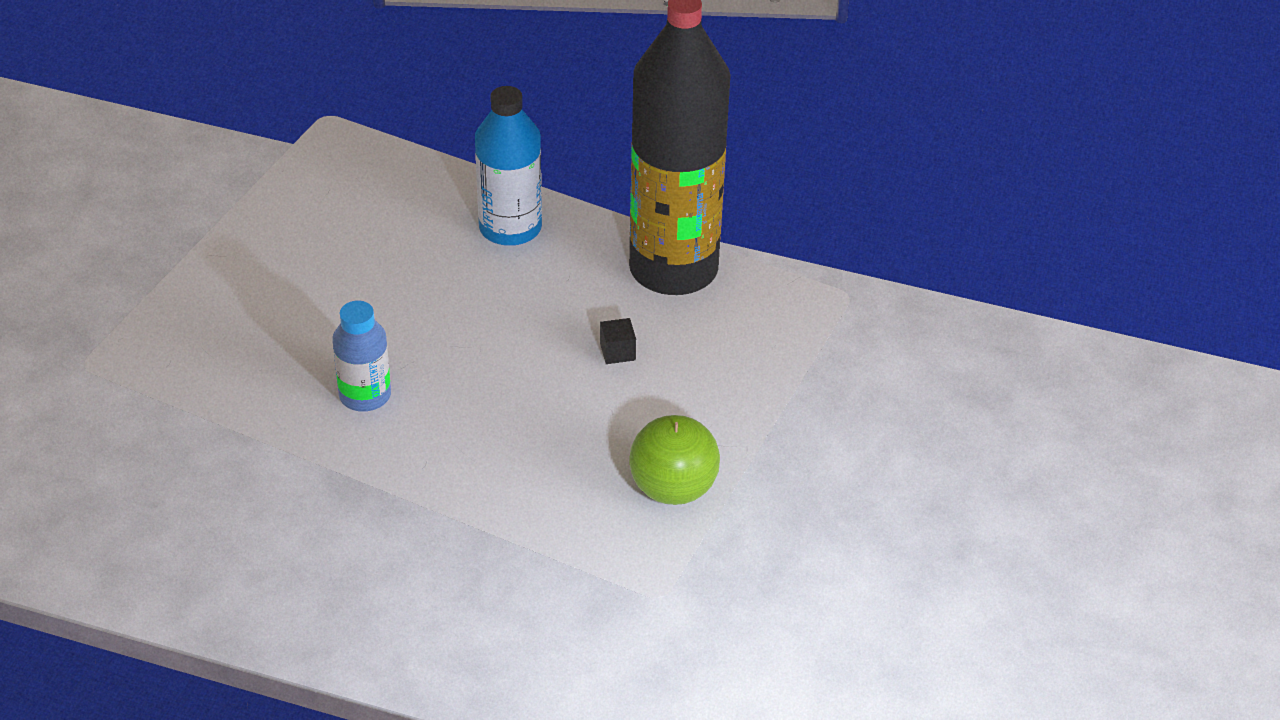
**How far back from the lens is the point at (402, 93)?**
3.70 m.

**distance camera the point at (489, 182)**
2.06 m.

**Say whether the point at (626, 114) sits closer to the lens than the bottle located at (361, 358) does.**
No.

**What's the as-the-crow-flies distance from the bottle located at (361, 358) to the point at (225, 221)?**
0.31 m.

**Find out if the block located at (618, 341) is farther than 4 m from the camera**
No.

**What's the depth to the point at (385, 157)?**
2.20 m.

**depth of the point at (225, 221)**
2.12 m.

**Distance of the point at (683, 257) from the lens?**
2.03 m.

